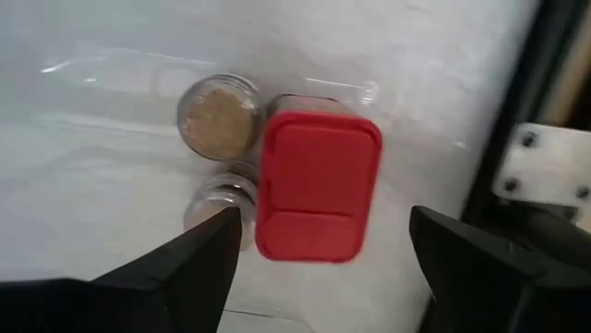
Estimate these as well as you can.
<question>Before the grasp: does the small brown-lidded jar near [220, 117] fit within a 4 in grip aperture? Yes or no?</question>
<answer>Yes.</answer>
